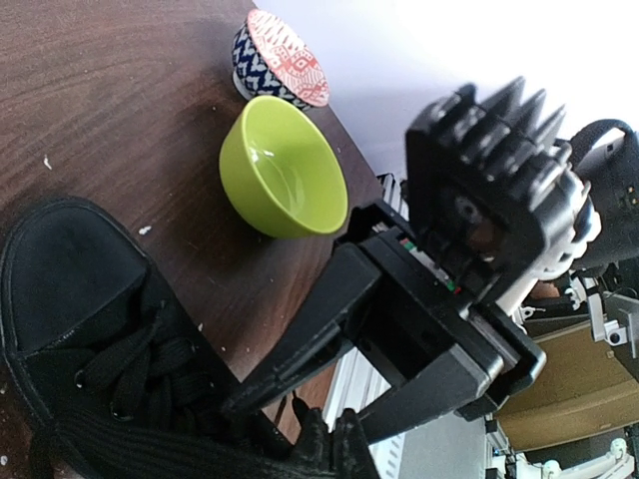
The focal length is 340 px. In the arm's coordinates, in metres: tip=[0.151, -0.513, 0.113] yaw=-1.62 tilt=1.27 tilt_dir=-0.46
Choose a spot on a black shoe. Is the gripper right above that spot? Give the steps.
Black shoe: at (123, 384)
Where the gripper would land: (241, 428)
Error right in the picture ≈ -0.046 m
Error up in the picture ≈ 0.006 m
Picture right, in the arm's axes = (cos(yaw), sin(yaw)) = (cos(-1.62), sin(-1.62)) = (-0.049, -0.999)
Picture up, in the arm's axes = (-sin(yaw), cos(yaw)) = (0.999, -0.049)
Move = error right · picture right + error up · picture up = -0.046 · (-0.049, -0.999) + 0.006 · (0.999, -0.049) = (0.008, 0.046) m
Target = tip + move = (0.151, -0.513) + (0.008, 0.046) = (0.159, -0.467) m
Length of the move = √(0.008² + 0.046²) = 0.047 m
Lined up (within 0.02 m)? 0.047 ≥ 0.02, so no
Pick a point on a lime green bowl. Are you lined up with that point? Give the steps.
Lime green bowl: at (283, 179)
Where the gripper would land: (241, 428)
Error right in the picture ≈ 0.037 m
Error up in the picture ≈ 0.200 m
Picture right, in the arm's axes = (cos(yaw), sin(yaw)) = (cos(-1.62), sin(-1.62)) = (-0.049, -0.999)
Picture up, in the arm's axes = (-sin(yaw), cos(yaw)) = (0.999, -0.049)
Move = error right · picture right + error up · picture up = 0.037 · (-0.049, -0.999) + 0.200 · (0.999, -0.049) = (0.198, -0.047) m
Target = tip + move = (0.151, -0.513) + (0.198, -0.047) = (0.349, -0.560) m
Length of the move = √(0.198² + (-0.047)²) = 0.204 m
Lined up (within 0.02 m)? 0.204 ≥ 0.02, so no
